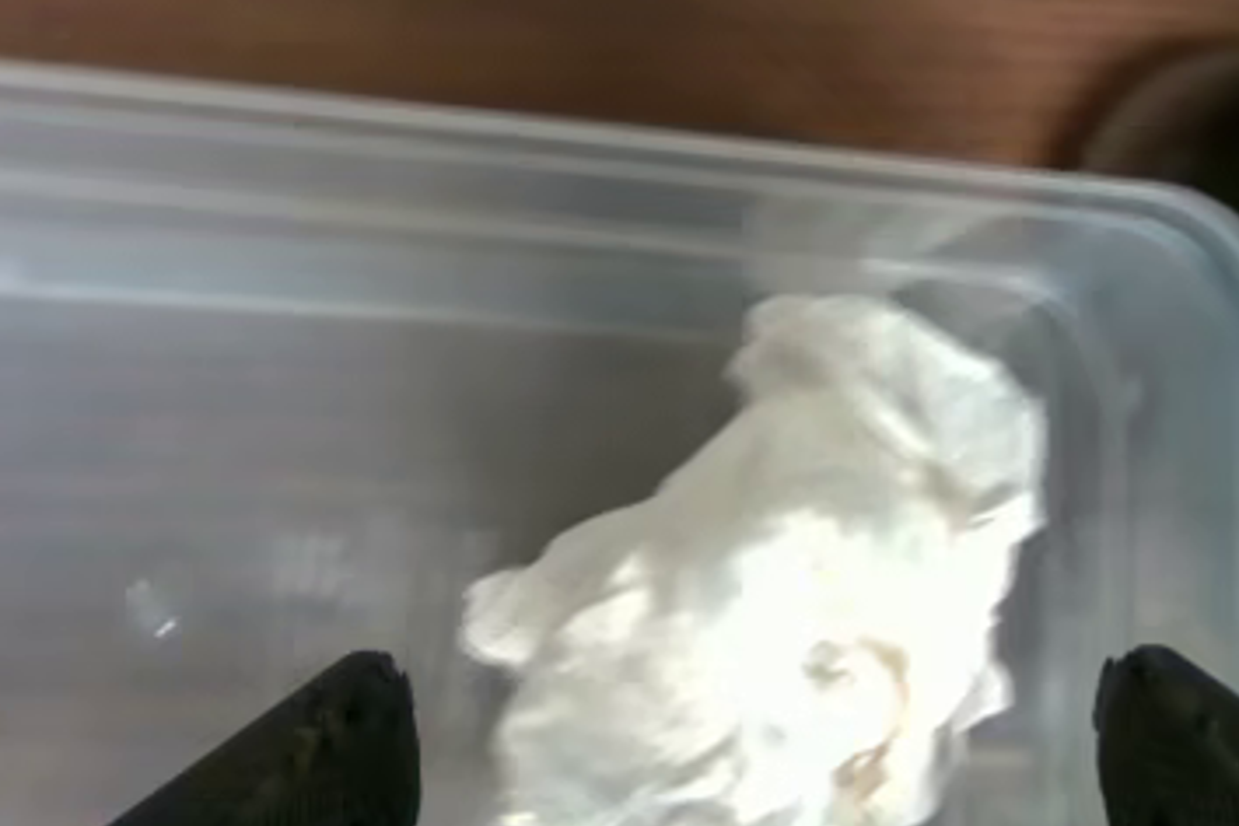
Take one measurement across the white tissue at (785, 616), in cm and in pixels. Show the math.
True size: about 9.1 cm
Edge pixels: (467, 612), (992, 619)
Apparent size = sqrt((992 - 467)^2 + (619 - 612)^2) = 525 px
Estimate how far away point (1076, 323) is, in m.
0.169
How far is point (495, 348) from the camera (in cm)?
22.4
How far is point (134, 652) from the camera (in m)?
0.207
